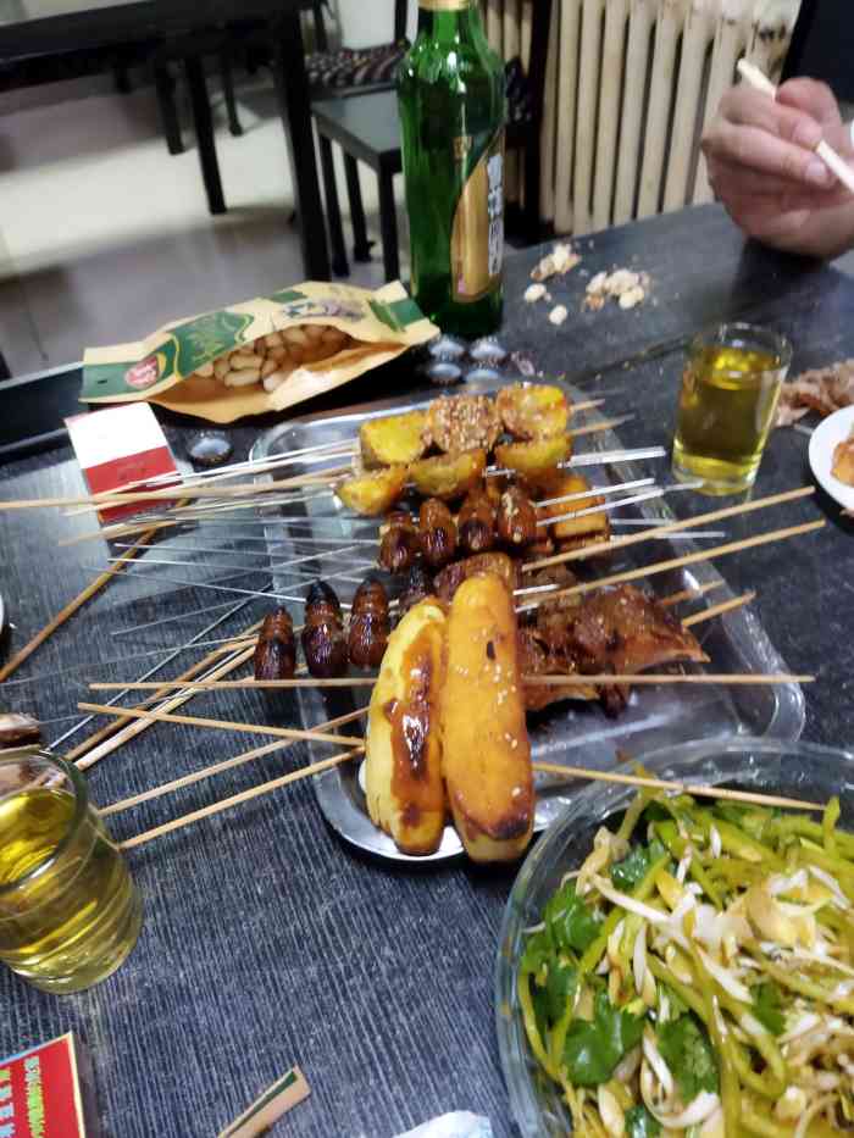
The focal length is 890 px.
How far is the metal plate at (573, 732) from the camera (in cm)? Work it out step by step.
Edge pixels: (311, 785), (766, 631)
Real size ≈ 26.8 cm
Size in the image = √((766 - 311)² + (785 - 631)²) = 480 px
Distance = focal length · real size / size in the image = 890 · 26.8 / 480 = 49.7 cm
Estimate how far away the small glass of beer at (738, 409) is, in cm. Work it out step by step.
Edge pixels: (746, 325), (702, 491)
Real size ≈ 10.3 cm
Size in the image = √((746 - 702)² + (491 - 325)²) = 172 px
Distance = focal length · real size / size in the image = 890 · 10.3 / 172 = 53.3 cm
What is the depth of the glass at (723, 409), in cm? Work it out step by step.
Edge pixels: (747, 325), (702, 491)
Real size ≈ 10.3 cm
Size in the image = √((747 - 702)² + (491 - 325)²) = 172 px
Distance = focal length · real size / size in the image = 890 · 10.3 / 172 = 53.3 cm
